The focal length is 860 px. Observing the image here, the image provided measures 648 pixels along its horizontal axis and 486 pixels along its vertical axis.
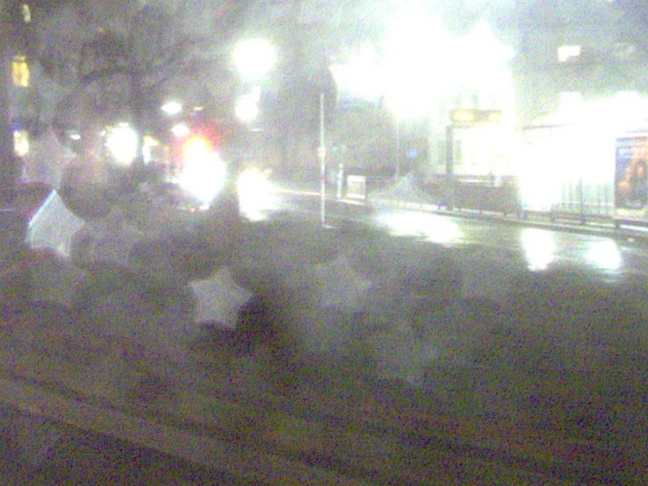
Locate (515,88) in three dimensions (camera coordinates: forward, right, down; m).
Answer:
(59.09, 11.80, -9.72)

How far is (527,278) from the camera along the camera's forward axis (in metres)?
5.37

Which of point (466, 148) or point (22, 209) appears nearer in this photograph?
point (22, 209)

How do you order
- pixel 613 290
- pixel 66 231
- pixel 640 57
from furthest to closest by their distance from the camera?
pixel 640 57 > pixel 66 231 > pixel 613 290

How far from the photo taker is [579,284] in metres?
5.37

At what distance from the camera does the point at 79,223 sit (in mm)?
11340

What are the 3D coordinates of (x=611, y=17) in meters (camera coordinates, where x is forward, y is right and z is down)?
(58.30, 17.24, -13.79)

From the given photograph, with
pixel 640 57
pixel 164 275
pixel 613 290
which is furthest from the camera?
pixel 640 57

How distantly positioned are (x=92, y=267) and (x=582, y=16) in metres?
55.8

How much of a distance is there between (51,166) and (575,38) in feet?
136

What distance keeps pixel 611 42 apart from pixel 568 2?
4.06 metres

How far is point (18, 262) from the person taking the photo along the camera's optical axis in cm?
868

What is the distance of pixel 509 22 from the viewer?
59488 millimetres

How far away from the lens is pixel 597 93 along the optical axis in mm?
58715

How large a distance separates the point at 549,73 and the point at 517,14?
4389 millimetres

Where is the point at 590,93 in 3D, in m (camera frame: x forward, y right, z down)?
(58.73, 15.98, -9.28)

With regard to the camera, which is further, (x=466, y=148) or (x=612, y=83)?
(x=466, y=148)

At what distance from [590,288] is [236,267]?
2.49 m

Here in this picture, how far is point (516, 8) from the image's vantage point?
6101 cm

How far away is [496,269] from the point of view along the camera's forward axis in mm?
5487

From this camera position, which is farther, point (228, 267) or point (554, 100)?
point (554, 100)

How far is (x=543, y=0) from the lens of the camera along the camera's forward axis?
60564 millimetres

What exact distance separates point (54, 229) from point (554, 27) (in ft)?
169
